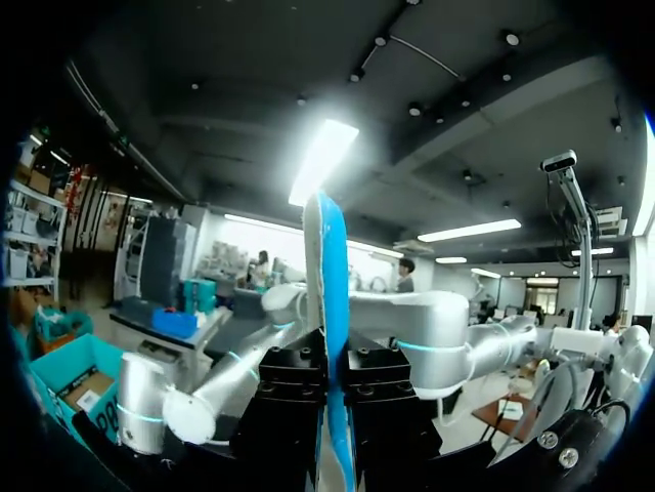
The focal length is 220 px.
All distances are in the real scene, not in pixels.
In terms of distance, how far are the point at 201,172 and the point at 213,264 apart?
2244 mm

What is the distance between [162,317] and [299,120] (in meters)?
2.563

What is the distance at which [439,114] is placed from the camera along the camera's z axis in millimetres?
1660

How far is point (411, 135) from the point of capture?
2.128 metres

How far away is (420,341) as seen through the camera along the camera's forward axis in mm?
301

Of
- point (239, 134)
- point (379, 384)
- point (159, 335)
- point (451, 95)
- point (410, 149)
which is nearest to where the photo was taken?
point (379, 384)

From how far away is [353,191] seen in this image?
3.508 meters

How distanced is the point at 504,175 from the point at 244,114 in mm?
3634

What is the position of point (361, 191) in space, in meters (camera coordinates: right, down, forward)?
(0.448, -0.946, 3.290)

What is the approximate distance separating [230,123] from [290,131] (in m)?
0.797

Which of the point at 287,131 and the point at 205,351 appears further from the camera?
the point at 287,131

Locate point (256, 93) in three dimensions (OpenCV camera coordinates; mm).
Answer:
(-930, -1906, 1984)

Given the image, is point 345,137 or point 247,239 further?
point 247,239

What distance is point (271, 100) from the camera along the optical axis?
2.101m

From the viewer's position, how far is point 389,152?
2.595 meters

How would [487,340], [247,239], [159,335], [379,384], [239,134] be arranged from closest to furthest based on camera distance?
1. [379,384]
2. [487,340]
3. [159,335]
4. [239,134]
5. [247,239]

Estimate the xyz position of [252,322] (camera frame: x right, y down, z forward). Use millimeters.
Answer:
(-803, 701, 1963)

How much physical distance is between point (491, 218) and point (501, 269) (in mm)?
3092

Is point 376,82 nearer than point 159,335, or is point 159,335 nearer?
point 159,335

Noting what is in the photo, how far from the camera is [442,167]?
267.9 centimetres

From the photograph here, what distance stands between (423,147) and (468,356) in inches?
85.64

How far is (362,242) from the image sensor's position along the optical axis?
527.1 cm

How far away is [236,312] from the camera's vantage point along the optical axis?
6.709 feet
